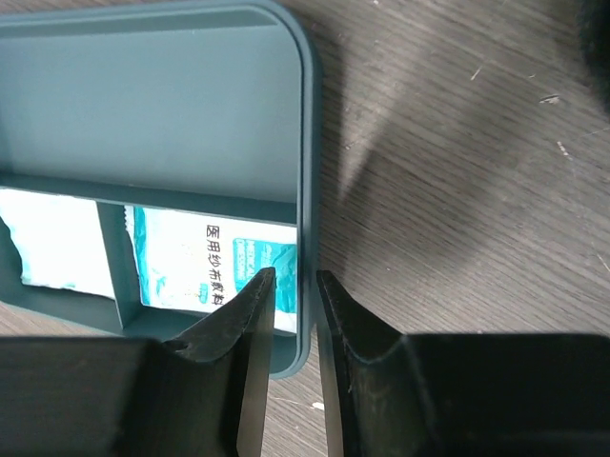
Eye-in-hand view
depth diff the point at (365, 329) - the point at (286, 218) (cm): -7.1
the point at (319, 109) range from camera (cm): 14.5
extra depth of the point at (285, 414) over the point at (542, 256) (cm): 7.8
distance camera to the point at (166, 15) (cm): 14.5
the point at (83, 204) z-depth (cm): 19.4
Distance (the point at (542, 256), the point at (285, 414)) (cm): 16.2
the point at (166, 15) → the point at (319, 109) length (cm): 7.0
